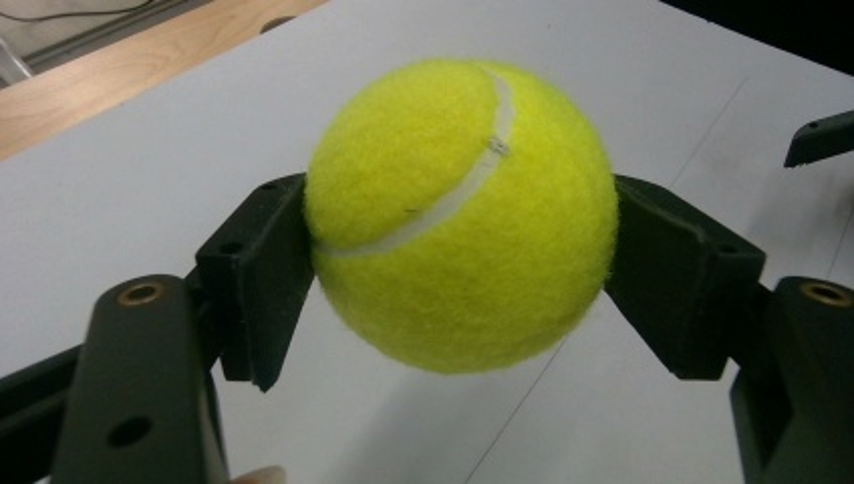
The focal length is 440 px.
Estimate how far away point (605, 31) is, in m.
0.361
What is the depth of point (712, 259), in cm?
7.5
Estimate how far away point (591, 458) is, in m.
0.177
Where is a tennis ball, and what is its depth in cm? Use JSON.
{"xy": [460, 194], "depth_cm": 7.7}
